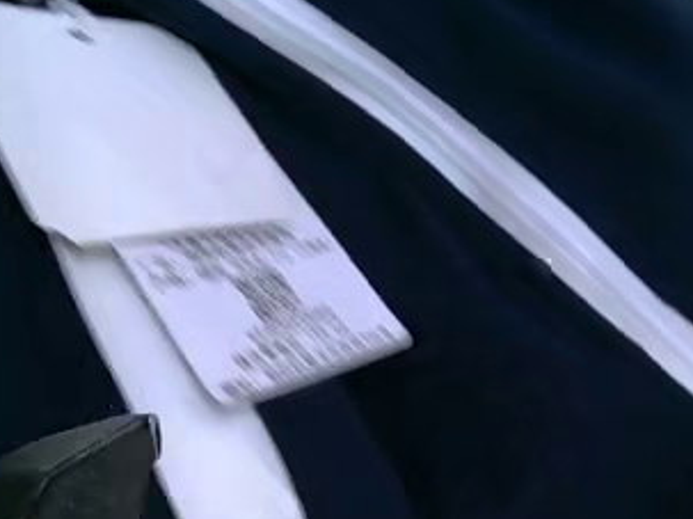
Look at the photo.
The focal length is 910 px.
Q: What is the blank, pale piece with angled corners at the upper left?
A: a tag
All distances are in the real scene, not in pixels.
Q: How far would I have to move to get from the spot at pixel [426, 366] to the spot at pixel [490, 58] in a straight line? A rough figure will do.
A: 8 centimetres.
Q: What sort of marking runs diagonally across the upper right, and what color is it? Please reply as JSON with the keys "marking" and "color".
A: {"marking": "stripe", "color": "white"}
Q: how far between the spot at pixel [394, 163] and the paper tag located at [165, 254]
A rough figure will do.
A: 7 centimetres.
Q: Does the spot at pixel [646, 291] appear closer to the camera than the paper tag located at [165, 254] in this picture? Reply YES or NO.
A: NO.
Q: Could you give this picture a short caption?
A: Close-up of labels on navy fabric
